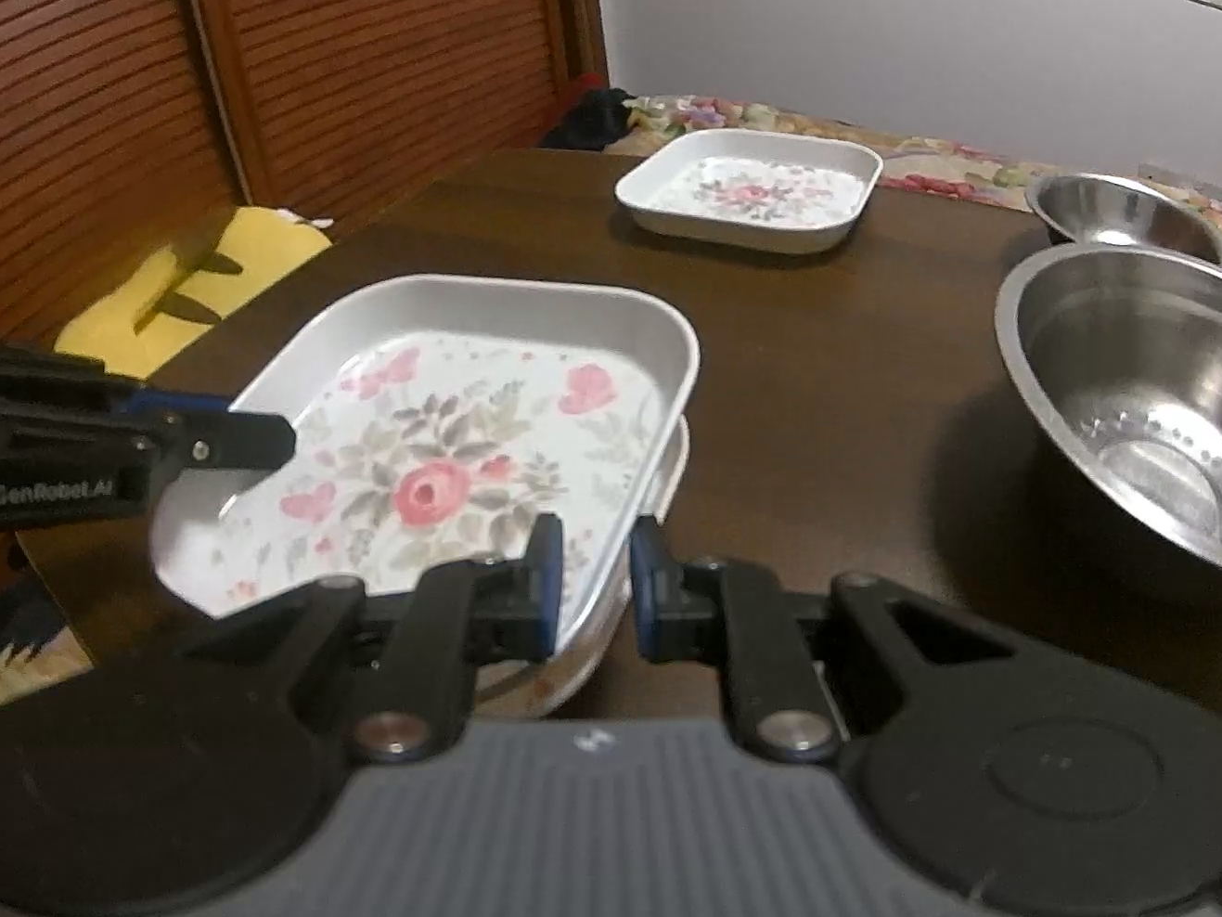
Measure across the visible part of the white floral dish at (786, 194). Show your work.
Physical span ≈ 15.6 cm
Edge pixels: (626, 173), (865, 203)
Span in pixels = sqrt((865 - 626)^2 + (203 - 173)^2) = 241 px
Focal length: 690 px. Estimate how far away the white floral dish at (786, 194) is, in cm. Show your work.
Distance = focal length * physical span / span in pixels = 690 * 15.6 / 241 = 44.7 cm
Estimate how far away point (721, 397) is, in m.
0.281
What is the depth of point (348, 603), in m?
0.085
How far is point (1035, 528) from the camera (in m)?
0.201
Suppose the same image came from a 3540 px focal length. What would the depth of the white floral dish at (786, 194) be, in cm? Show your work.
Distance = focal length * physical span / span in pixels = 3540 * 15.6 / 241 = 229.1 cm
